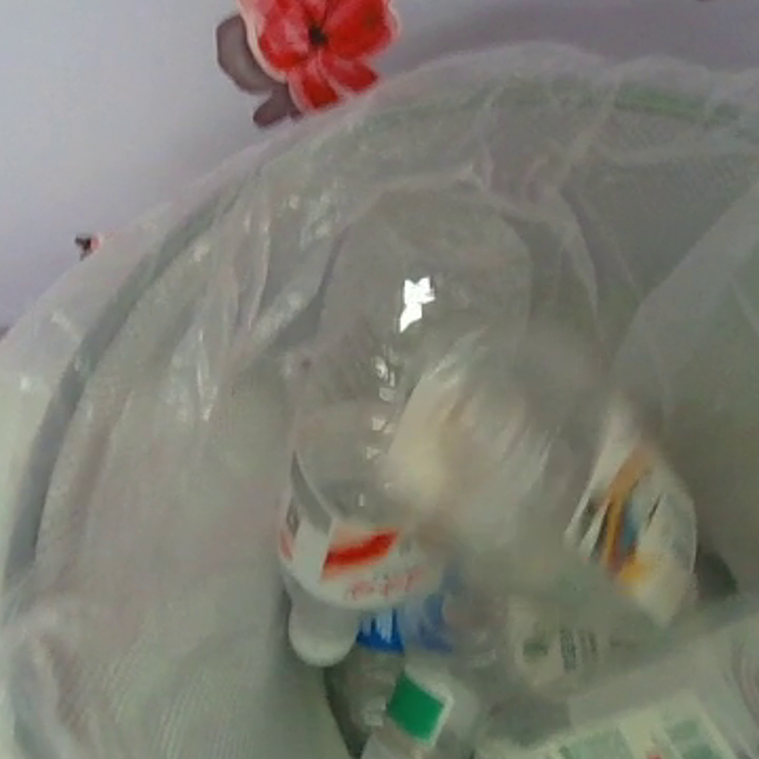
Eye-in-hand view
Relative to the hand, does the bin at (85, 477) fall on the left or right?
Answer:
My answer: left.
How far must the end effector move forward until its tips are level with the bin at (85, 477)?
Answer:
Roughly 103 mm ahead of the tips.
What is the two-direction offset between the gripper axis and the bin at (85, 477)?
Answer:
Go 69 mm to the left and 62 mm down.
